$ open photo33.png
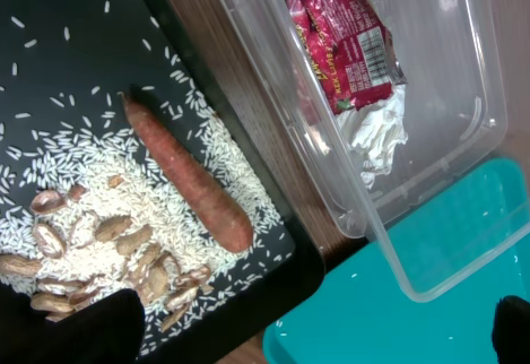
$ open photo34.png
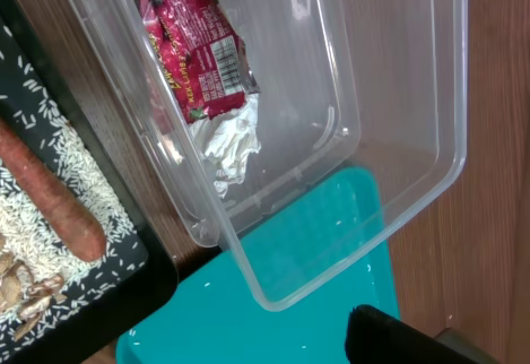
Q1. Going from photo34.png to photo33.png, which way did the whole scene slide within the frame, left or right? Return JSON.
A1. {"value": "right"}

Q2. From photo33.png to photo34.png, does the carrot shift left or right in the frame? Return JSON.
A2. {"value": "left"}

